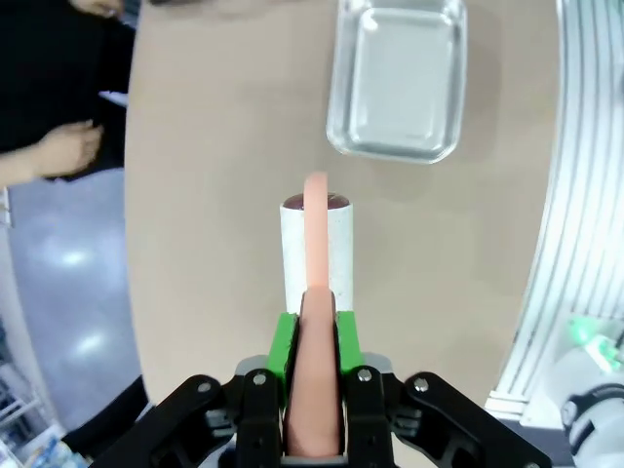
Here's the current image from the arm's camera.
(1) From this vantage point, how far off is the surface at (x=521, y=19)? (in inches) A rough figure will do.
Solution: The depth is 12 in.
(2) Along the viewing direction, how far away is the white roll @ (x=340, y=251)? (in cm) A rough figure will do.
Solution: It's roughly 20 cm from the lens.
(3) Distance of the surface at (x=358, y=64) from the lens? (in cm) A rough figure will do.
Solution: I'd say 36 cm.
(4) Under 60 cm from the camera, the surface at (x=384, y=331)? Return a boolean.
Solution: True
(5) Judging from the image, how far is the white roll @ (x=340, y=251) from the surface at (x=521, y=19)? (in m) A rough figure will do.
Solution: roughly 0.35 m
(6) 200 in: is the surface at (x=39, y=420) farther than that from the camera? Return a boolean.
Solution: False
